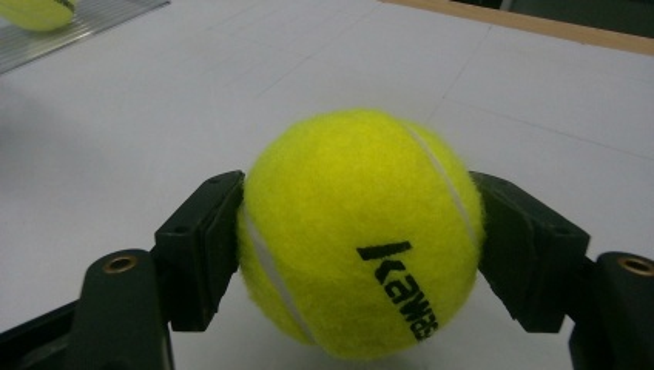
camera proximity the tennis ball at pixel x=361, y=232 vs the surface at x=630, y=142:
tennis ball at pixel x=361, y=232
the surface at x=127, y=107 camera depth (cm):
24.4
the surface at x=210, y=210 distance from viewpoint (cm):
7.4
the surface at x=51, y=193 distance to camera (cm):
18.9
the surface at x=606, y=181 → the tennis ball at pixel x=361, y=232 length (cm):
21.1
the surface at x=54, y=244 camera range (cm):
16.6
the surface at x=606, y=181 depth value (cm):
19.6
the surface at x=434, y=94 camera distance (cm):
25.4
